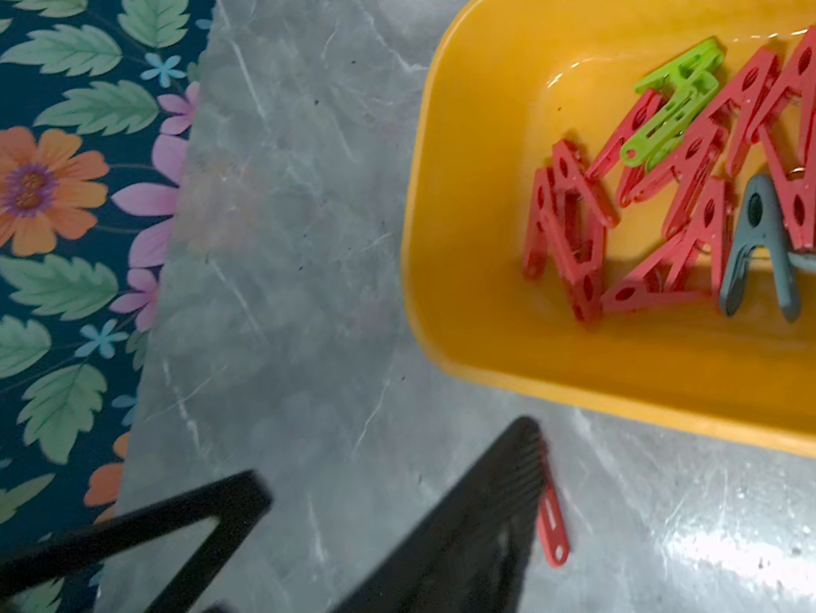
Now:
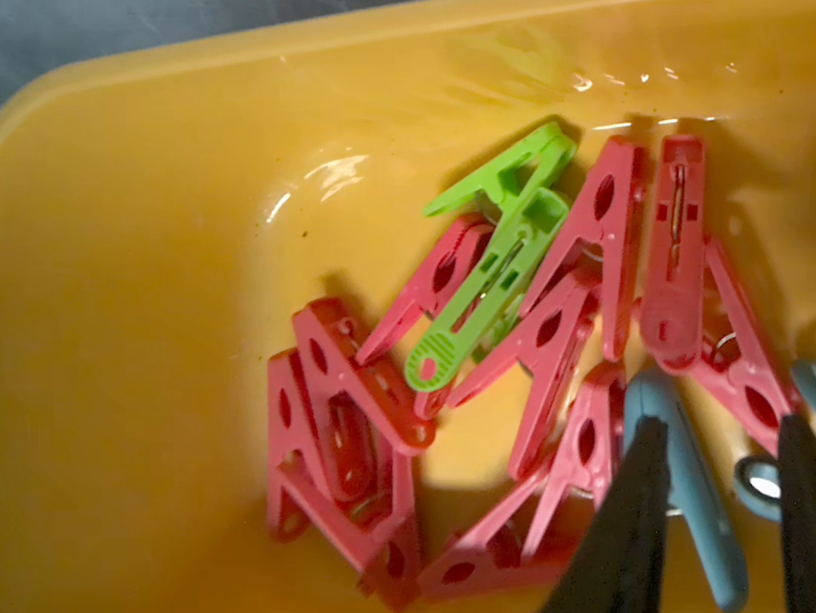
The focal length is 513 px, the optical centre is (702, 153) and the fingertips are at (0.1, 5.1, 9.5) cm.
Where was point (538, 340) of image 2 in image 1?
[686, 155]
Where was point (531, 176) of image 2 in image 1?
[698, 66]
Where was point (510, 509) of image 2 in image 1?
[660, 255]
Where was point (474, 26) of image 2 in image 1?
out of view
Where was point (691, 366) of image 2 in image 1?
[776, 176]
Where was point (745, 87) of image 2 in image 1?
out of view
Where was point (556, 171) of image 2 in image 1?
[712, 65]
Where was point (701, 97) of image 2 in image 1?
[797, 19]
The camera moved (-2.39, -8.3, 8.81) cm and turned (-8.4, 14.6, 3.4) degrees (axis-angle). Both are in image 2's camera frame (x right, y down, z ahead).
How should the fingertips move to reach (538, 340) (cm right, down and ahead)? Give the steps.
Match in image 1: (686, 155)
Lens distortion: small
Without the rotation = (686, 155) rotated by (8.4, -14.6, -3.4) degrees = (548, 82)
Parallax in y = 82 − 340 = -258 px
Pixels from centre = 82 − 153 = -71 px
Depth = (focal length × move down − pixels from centre × move ahead) / parallax = (513 × (-8.3) − (-71) × 8.81) / (-258) = (-4257.9 − (-625.51)) / (-258) = -3632.39 / (-258) = 14.1 cm
Right of the camera ≈ -4.6 cm
Down from the camera ≈ 4.8 cm
From the fingertips = (right, down, depth) − fingertips = (-4.6, 4.8, 14.1) − (0.1, 5.1, 9.5) = (-4.7, -0.3, 4.6) cm
Between the fingers? no
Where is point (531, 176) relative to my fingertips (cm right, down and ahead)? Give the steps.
Match in image 1: (698, 66)
Lens distortion: small
Without the rotation = (698, 66) rotated by (8.4, -14.6, -3.4) degrees = (553, -15)
Parallax in y = -15 − 176 = -191 px
Pixels from centre = -15 − 153 = -168 px
Depth = (focal length × move down − pixels from centre × move ahead) / parallax = (513 × (-8.3) − (-168) × 8.81) / (-191) = (-4257.9 − (-1480.08)) / (-191) = -2777.82 / (-191) = 14.5 cm
Right of the camera = (x − centre x) × depth / focal length = (531 − 702) × 14.5 / 513 = -4.8 cm
Down from the camera = (y − centre y) × depth / focal length = (176 − 153) × 14.5 / 513 = 0.7 cm
From the fingertips = (right, down, depth) − fingertips = (-4.8, 0.7, 14.5) − (0.1, 5.1, 9.5) = (-4.9, -4.4, 5.0) cm
Between the fingers? no
